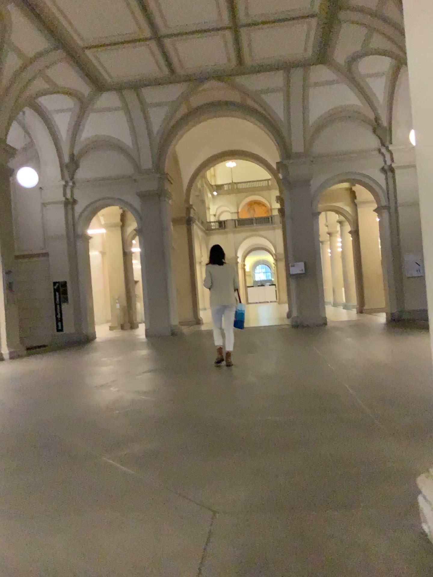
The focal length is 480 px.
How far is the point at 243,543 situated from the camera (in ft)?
6.20

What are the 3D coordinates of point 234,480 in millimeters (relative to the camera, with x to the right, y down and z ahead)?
(91, 1022, 2529)

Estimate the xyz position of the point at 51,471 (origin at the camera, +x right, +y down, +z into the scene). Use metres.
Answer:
(-1.00, 1.11, 2.88)

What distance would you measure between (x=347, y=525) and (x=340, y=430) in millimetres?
1332

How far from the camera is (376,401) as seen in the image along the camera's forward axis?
399cm

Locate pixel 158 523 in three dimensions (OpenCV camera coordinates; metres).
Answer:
(-0.26, 1.04, 2.12)

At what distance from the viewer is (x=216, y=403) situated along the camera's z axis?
434 centimetres

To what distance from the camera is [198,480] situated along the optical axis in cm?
257

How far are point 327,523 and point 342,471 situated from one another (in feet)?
1.89

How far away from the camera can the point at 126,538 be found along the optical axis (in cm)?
200

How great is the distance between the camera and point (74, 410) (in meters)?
4.44

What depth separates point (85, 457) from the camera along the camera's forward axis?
3084mm

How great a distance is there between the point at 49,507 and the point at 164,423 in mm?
1464

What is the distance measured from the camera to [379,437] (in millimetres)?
3053

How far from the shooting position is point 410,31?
1.79m
